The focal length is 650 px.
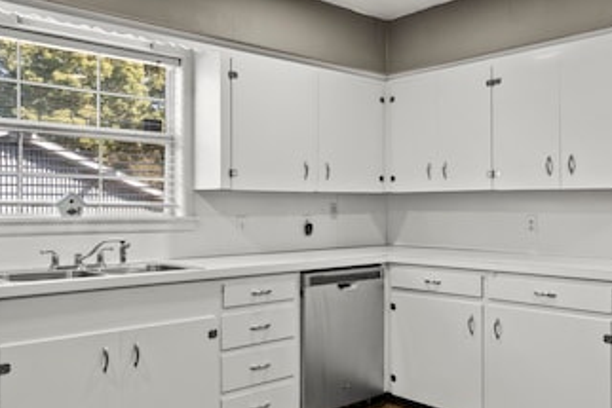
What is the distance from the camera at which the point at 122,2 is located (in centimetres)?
354

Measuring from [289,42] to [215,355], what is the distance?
2.05m

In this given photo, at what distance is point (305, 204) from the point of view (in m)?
4.54

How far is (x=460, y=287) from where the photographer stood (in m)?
3.65

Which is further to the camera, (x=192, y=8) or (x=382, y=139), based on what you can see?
(x=382, y=139)

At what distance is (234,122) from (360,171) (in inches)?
41.4

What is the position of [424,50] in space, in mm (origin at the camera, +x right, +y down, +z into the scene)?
(853, -1098, 4538)

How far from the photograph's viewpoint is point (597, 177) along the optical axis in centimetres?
340

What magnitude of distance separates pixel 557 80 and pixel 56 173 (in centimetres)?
281

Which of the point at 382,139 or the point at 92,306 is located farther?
the point at 382,139

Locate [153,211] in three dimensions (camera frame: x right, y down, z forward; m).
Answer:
(-0.88, 0.04, 3.94)

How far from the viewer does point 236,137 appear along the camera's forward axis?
3929 mm

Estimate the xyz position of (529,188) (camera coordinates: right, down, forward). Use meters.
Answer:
(1.34, -0.09, 3.77)

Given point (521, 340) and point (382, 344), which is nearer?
point (521, 340)

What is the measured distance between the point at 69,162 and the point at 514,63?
2.61 meters

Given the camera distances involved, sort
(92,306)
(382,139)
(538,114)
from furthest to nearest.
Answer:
(382,139)
(538,114)
(92,306)

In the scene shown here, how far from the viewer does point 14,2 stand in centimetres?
324

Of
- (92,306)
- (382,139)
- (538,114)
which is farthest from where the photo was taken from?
(382,139)

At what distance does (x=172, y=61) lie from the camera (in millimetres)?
3996

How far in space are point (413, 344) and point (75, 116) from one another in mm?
2318

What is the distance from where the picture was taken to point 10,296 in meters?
2.76

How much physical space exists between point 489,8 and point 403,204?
157 cm

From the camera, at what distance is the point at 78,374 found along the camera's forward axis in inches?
115
